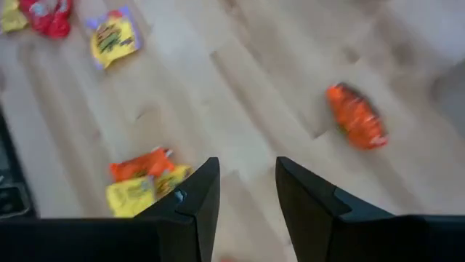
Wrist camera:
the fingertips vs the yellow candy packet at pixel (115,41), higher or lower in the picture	lower
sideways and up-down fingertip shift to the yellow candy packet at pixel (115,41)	left: 7 inches and up: 2 inches
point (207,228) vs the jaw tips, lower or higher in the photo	lower
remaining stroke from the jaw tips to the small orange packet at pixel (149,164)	6 inches
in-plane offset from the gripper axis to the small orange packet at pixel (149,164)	left: 4 inches and down: 3 inches
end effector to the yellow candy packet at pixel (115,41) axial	9 inches
